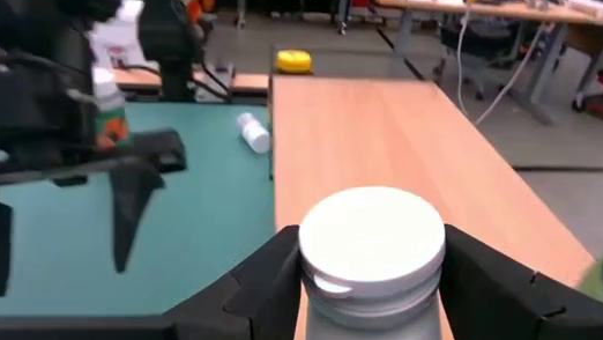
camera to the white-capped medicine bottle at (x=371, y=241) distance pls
9.0cm
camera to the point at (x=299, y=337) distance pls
17.2cm
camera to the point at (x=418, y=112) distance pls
37.2cm
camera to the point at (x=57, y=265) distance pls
37.9cm
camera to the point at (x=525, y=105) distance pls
293.4cm
